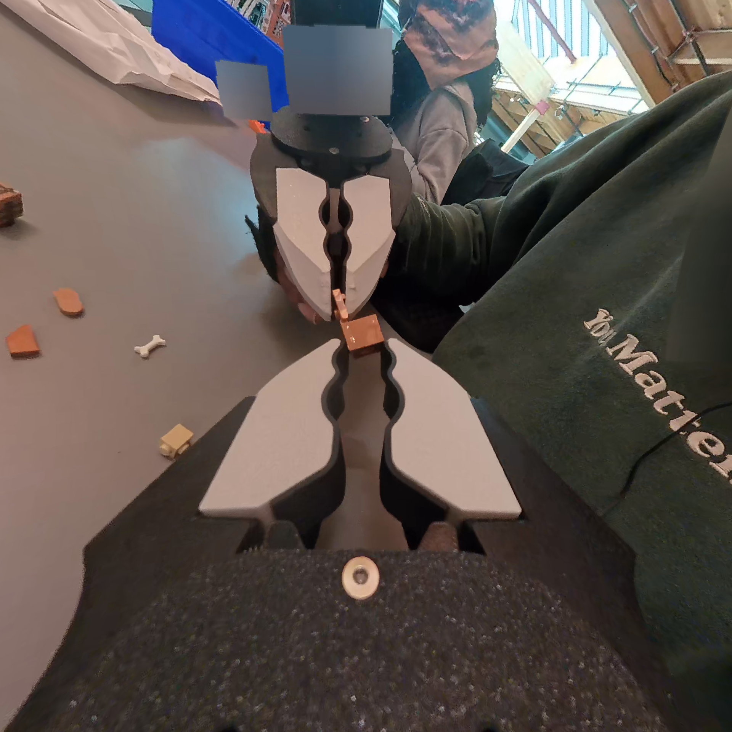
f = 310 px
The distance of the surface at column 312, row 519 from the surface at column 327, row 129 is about 208 mm.
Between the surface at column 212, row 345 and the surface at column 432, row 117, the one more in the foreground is the surface at column 212, row 345.
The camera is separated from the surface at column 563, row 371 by 226 mm.
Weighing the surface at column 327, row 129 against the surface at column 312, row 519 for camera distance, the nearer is the surface at column 312, row 519.
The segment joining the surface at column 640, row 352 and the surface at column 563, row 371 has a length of 44 mm.
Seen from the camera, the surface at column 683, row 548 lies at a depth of 152 mm.
